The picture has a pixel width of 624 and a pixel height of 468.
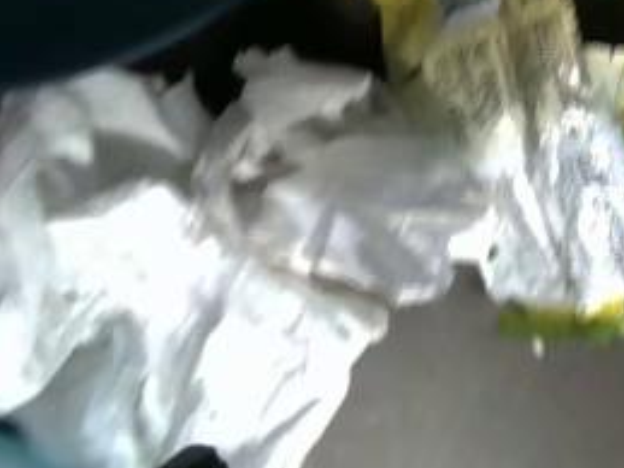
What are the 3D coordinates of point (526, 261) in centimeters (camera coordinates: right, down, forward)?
(5.4, 0.7, 19.0)

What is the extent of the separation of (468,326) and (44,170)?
117 mm

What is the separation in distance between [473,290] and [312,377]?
0.205 feet

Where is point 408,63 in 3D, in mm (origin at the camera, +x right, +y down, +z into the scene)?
(23, -40, 184)

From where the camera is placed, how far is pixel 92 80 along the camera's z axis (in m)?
0.170

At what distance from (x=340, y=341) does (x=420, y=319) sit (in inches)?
1.90

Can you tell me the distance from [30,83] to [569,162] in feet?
0.362

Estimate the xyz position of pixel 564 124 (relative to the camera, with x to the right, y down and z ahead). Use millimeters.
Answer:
(56, -24, 165)

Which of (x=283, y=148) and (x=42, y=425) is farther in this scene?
(x=42, y=425)

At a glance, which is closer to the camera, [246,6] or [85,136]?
[85,136]

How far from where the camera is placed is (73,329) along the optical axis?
177mm

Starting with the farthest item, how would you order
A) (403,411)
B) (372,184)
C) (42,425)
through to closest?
(403,411) > (42,425) > (372,184)

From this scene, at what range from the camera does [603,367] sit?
22.2cm

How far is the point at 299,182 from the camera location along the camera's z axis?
0.530 ft

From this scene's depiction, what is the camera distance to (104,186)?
0.548 ft

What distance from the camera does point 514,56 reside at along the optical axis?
0.167m

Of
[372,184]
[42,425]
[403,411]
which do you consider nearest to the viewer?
[372,184]

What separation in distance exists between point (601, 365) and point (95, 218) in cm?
14.6

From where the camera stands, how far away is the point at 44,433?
0.190 m

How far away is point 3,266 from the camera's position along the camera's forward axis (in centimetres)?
16.2

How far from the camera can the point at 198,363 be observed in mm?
172
